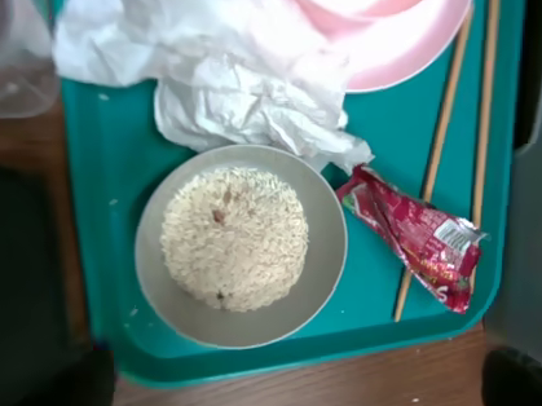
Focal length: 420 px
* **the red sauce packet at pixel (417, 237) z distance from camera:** 29.3 centimeters
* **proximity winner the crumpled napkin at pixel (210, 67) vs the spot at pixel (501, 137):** the crumpled napkin at pixel (210, 67)
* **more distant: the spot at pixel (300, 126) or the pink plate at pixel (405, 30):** the pink plate at pixel (405, 30)
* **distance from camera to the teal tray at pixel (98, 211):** 25.5 centimeters
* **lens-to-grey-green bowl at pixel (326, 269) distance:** 26.7 centimeters
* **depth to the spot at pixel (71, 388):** 7.9 centimeters
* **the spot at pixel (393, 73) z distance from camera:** 27.2 centimeters
